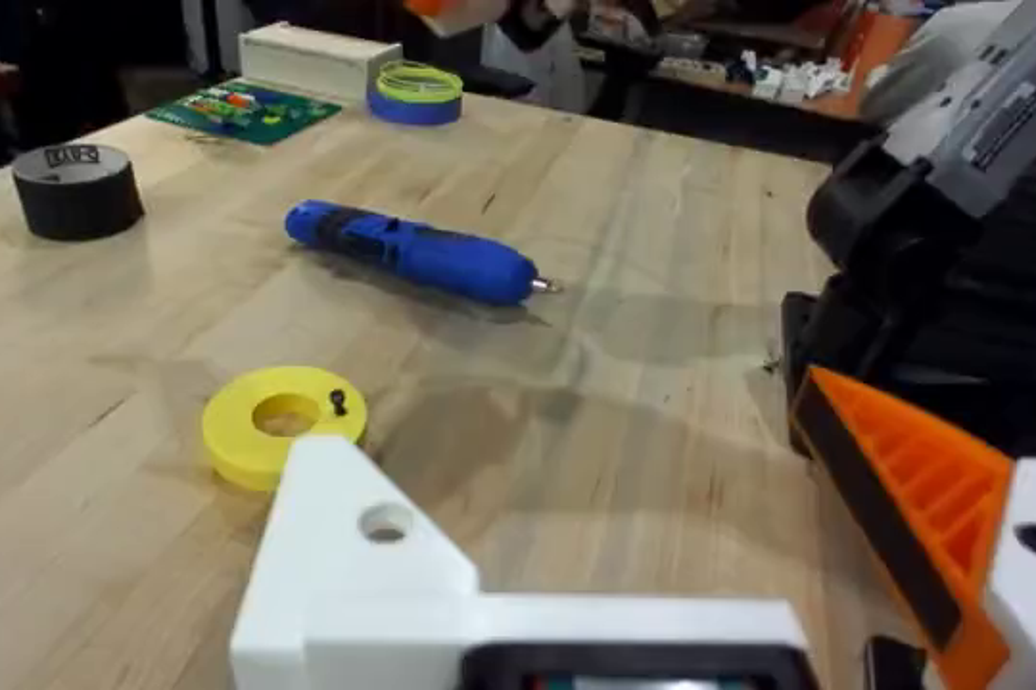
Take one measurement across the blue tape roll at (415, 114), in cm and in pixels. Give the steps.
Actual size: about 11.2 cm
Edges: (370, 103), (459, 114)
Size in pixels = sqrt((459 - 370)^2 + (114 - 103)^2) = 90 px
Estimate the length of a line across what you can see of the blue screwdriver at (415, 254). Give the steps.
Actual size: about 4.5 cm
Edges: (408, 281), (424, 224)
Size in pixels = sqrt((424 - 408)^2 + (281 - 224)^2) = 59 px
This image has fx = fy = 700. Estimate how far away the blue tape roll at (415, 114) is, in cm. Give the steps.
Depth = focal length * actual size / size in pixels = 700 * 11.2 / 90 = 87.1 cm
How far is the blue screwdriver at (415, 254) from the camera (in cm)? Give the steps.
Depth = focal length * actual size / size in pixels = 700 * 4.5 / 59 = 53.4 cm
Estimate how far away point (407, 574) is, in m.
0.112
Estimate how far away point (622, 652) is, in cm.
10.5
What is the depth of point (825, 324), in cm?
44.2
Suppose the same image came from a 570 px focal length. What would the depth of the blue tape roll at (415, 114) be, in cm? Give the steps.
Depth = focal length * actual size / size in pixels = 570 * 11.2 / 90 = 70.9 cm
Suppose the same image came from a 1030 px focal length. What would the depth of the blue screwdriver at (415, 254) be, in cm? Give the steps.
Depth = focal length * actual size / size in pixels = 1030 * 4.5 / 59 = 78.6 cm
